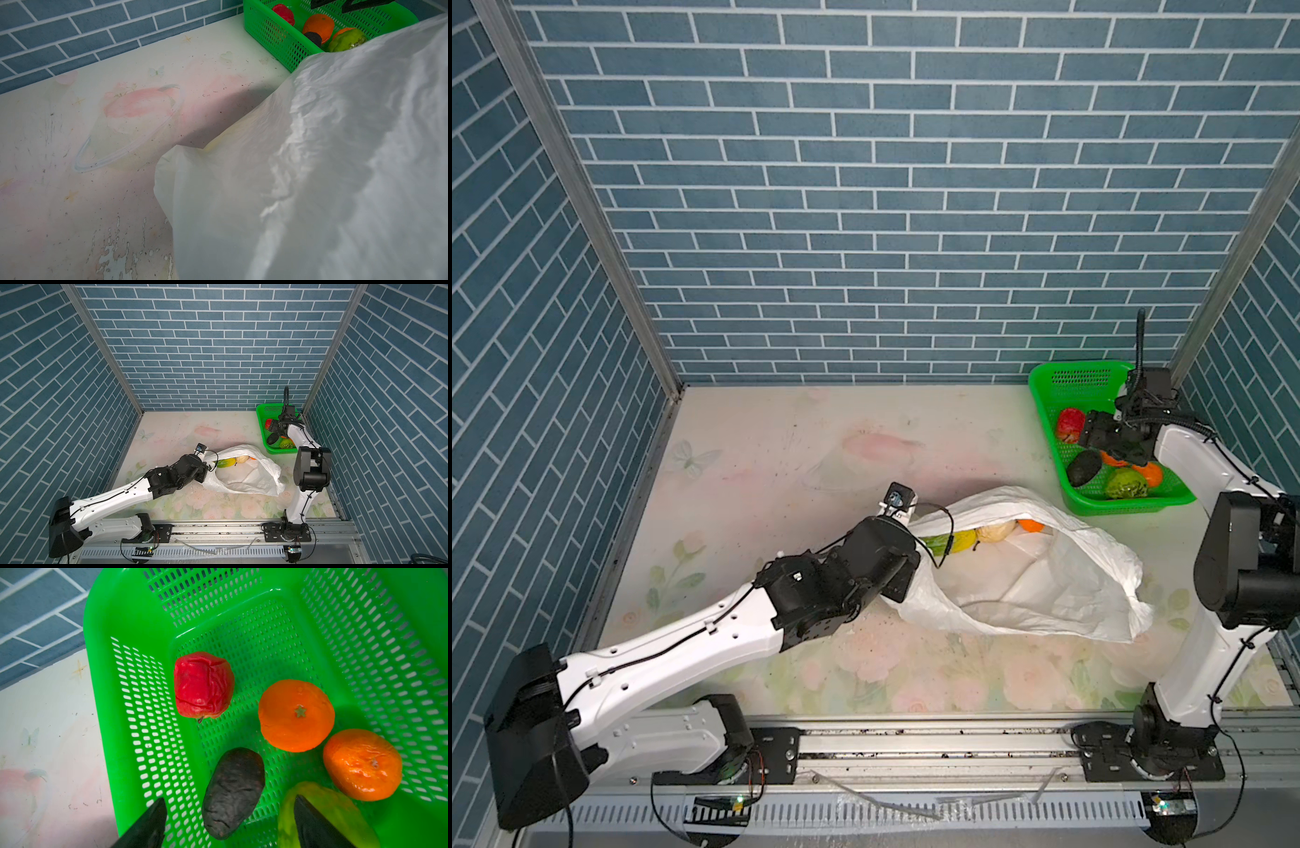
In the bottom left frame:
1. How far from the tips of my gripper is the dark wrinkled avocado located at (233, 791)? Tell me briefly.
About 4.1 cm from the dark wrinkled avocado located at (233, 791).
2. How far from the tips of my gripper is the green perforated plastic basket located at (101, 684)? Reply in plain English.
About 14.4 cm from the green perforated plastic basket located at (101, 684).
